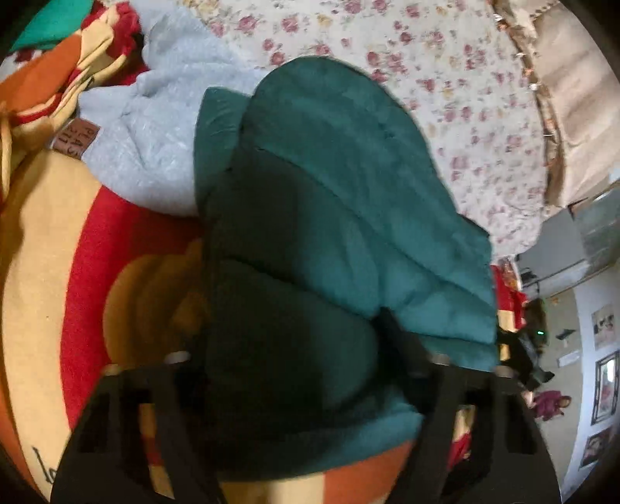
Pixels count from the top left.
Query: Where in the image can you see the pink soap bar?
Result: Pink soap bar not found.
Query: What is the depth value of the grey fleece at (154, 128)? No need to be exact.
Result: Approximately 14 cm.
